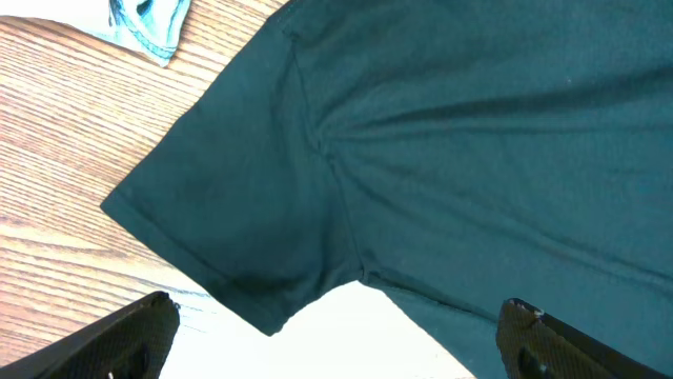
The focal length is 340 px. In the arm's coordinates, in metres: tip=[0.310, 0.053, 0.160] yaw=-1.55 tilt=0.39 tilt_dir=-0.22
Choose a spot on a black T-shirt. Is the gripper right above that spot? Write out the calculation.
Black T-shirt: pixel (419, 151)
Going straight down, the gripper lands at: (314, 218)
Error right in the picture ≈ 0.080 m
Error up in the picture ≈ 0.052 m
Picture right, in the arm's axes = (cos(yaw), sin(yaw)) = (cos(-1.55), sin(-1.55)) = (0.021, -1.000)
Picture up, in the arm's axes = (-sin(yaw), cos(yaw)) = (1.000, 0.021)
Move = error right · picture right + error up · picture up = 0.080 · (0.021, -1.000) + 0.052 · (1.000, 0.021) = (0.054, -0.079) m
New position = tip + move = (0.310, 0.053) + (0.054, -0.079) = (0.364, -0.026) m
Distance to move = √(0.054² + (-0.079)²) = 0.096 m
Lined up (within 0.02 m)? 0.096 ≥ 0.02, so no
